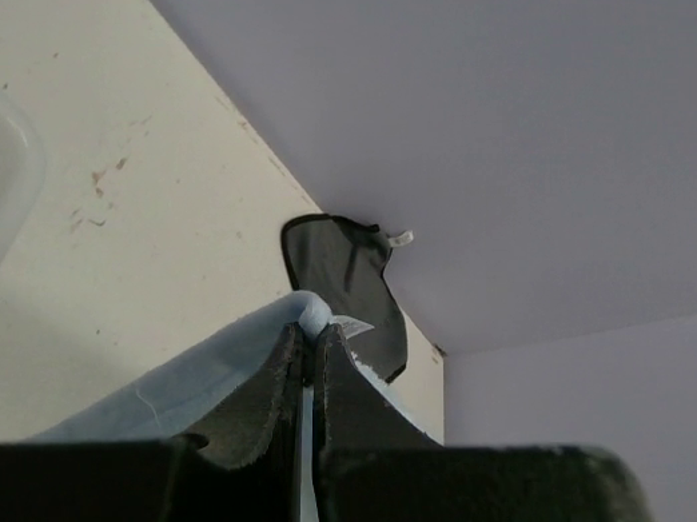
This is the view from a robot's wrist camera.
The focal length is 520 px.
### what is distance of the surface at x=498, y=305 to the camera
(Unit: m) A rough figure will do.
0.98

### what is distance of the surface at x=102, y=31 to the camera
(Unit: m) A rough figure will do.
0.48

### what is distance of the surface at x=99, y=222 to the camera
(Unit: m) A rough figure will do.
0.43

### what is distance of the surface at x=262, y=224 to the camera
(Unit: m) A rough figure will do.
0.64

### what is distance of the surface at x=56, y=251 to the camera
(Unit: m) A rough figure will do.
0.39

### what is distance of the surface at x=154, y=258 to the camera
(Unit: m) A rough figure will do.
0.48

